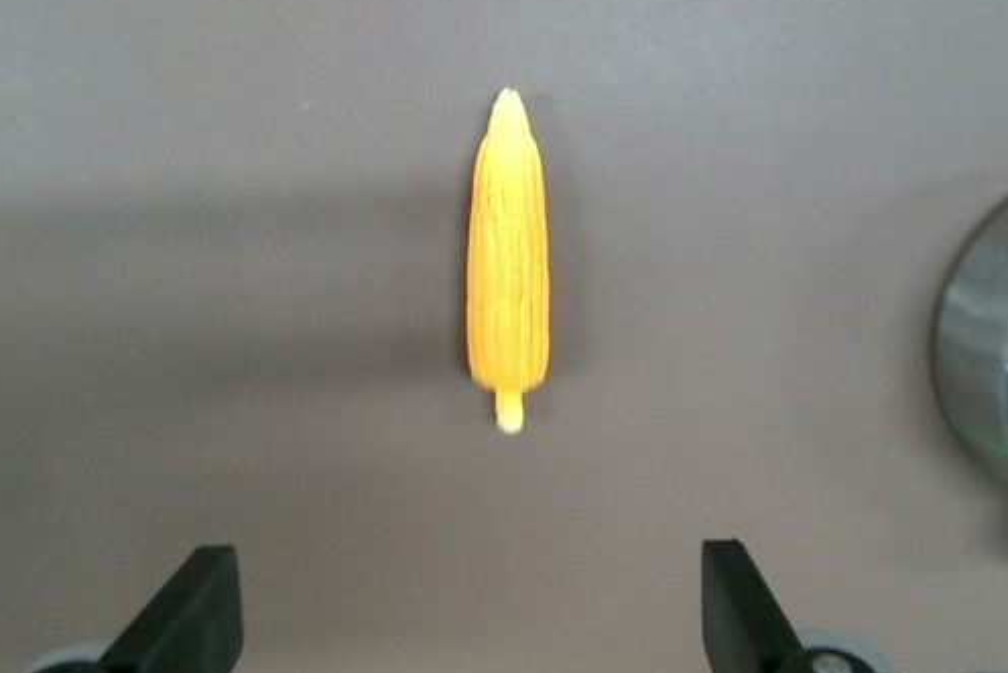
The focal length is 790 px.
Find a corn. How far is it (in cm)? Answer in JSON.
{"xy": [509, 344], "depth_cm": 46.3}
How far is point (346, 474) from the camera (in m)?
0.53
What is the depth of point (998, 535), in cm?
53.3
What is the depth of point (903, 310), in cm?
50.0
